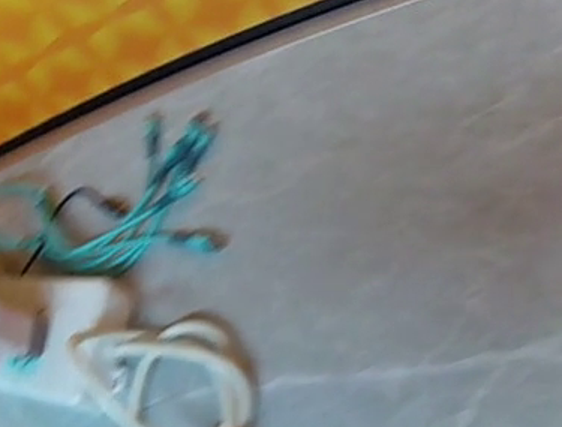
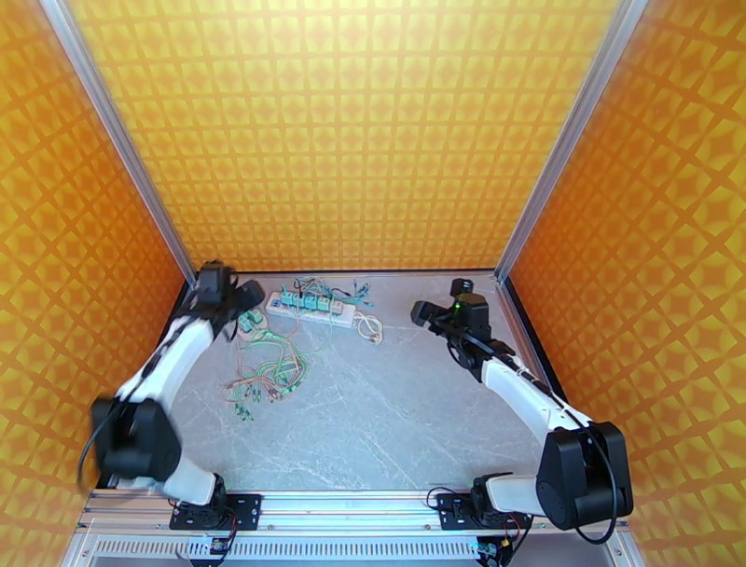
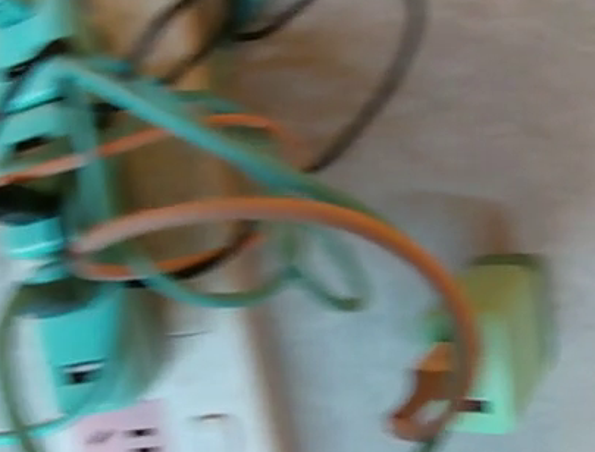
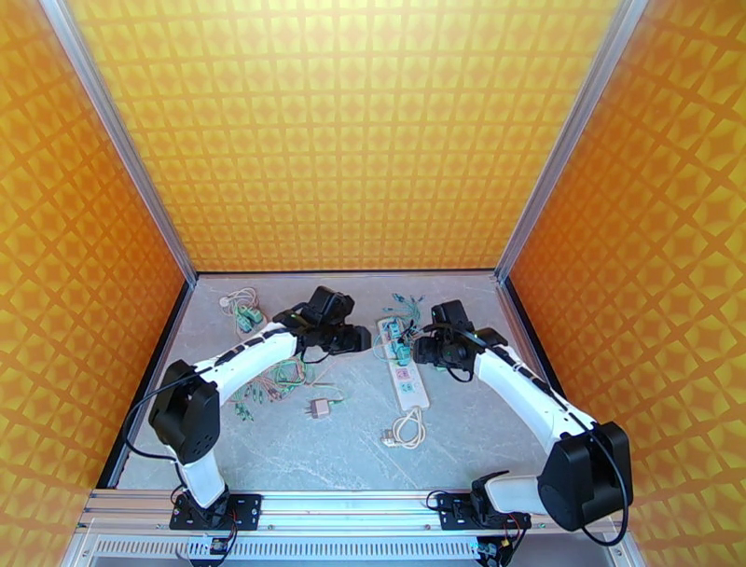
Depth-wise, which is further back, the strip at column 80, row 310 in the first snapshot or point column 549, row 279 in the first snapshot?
the strip at column 80, row 310 in the first snapshot
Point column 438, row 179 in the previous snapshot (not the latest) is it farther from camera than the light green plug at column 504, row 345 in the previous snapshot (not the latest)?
yes
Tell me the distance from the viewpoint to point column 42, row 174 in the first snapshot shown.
49.8 cm
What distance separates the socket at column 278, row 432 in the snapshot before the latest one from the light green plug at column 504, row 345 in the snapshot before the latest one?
7.9 cm
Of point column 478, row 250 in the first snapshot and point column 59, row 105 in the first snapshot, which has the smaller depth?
point column 478, row 250 in the first snapshot
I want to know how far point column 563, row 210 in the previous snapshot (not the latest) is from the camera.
21.3 cm
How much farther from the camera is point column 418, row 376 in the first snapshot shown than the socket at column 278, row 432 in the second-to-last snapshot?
8.3 cm
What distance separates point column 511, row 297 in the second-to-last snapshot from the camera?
18.2 cm
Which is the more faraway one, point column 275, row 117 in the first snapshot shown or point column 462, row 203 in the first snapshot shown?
point column 275, row 117 in the first snapshot shown
